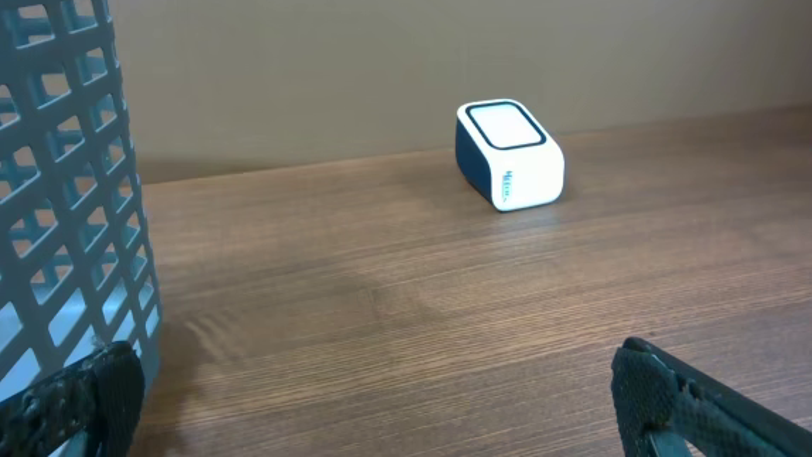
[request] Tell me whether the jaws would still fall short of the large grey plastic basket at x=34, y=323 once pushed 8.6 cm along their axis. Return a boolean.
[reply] false
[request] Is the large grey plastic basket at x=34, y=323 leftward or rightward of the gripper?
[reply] left
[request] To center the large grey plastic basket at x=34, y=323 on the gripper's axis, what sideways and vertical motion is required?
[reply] 13.2 cm to the left and 4.6 cm down
